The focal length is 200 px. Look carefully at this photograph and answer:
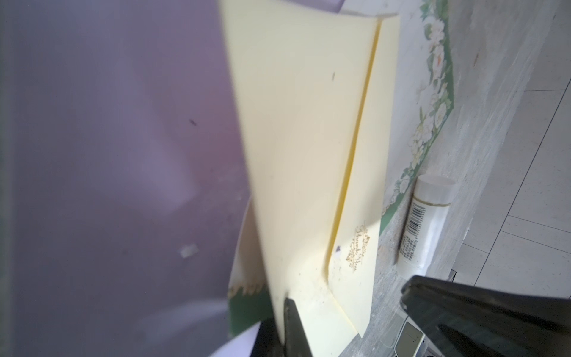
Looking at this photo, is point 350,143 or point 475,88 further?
point 475,88

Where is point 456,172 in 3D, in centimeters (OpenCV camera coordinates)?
(22.1, -2.0, 24.3)

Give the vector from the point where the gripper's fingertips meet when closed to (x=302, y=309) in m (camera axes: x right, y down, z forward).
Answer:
(0.016, 0.013, 0.020)

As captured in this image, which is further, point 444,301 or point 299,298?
point 299,298

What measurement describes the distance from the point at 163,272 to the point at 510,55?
1.263 feet

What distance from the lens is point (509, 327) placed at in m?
0.070

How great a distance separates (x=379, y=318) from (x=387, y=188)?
163 mm

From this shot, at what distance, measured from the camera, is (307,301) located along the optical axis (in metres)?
0.116

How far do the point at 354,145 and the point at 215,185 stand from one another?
0.235ft

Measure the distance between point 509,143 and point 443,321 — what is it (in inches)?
22.09

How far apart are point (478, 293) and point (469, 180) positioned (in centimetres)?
31.2

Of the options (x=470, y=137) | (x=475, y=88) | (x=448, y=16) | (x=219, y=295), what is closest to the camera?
(x=219, y=295)

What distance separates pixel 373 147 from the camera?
111mm

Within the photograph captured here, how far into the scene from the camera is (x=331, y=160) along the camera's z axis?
92 mm

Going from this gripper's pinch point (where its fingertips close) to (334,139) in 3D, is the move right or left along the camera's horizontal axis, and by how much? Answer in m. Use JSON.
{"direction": "right", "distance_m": 0.027}

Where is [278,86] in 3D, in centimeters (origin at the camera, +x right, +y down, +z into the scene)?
(0.1, -3.1, 6.5)

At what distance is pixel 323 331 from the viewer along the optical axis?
141 millimetres

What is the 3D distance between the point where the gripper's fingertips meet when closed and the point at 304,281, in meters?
0.022

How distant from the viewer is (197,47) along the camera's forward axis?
0.049m

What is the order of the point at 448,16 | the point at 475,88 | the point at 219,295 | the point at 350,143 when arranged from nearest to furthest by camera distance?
1. the point at 219,295
2. the point at 350,143
3. the point at 448,16
4. the point at 475,88

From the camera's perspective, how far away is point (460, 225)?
1.217ft

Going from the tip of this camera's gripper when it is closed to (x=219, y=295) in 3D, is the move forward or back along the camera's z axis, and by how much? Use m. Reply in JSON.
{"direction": "back", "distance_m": 0.019}

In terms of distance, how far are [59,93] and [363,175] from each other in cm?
11.9

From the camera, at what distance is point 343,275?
13.5cm

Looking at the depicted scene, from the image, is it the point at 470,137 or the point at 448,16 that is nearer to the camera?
the point at 448,16

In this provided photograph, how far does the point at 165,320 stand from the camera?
6.5cm

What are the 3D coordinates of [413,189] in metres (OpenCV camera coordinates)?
(0.119, 0.000, 0.171)
